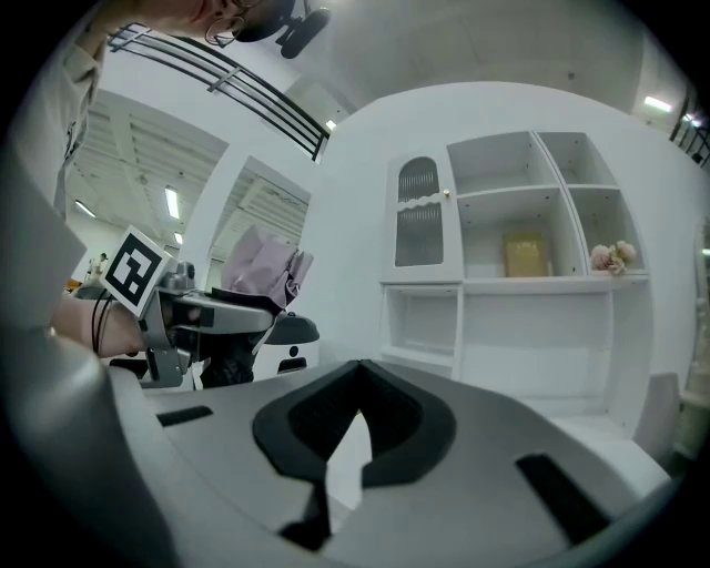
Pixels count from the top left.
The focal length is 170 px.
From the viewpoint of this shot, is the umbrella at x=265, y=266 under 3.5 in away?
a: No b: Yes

a

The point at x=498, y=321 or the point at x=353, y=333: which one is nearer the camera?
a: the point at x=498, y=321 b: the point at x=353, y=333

a

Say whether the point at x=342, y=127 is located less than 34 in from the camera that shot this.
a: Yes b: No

b

